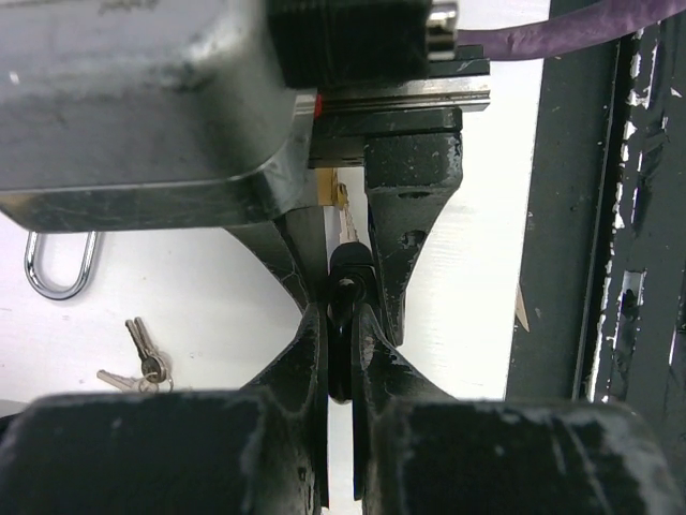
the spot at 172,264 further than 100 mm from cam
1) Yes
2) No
1)
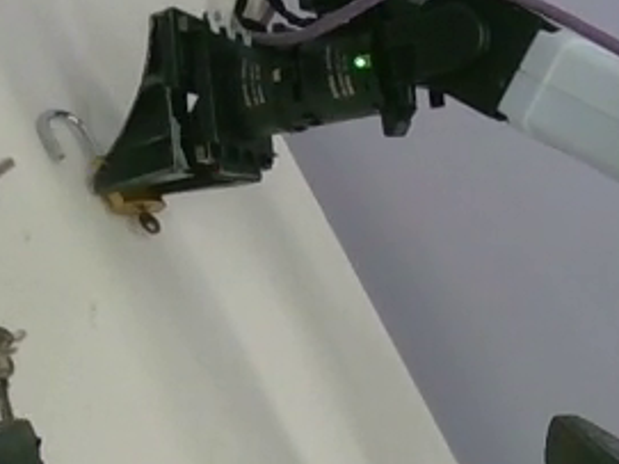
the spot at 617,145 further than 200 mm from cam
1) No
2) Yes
2)
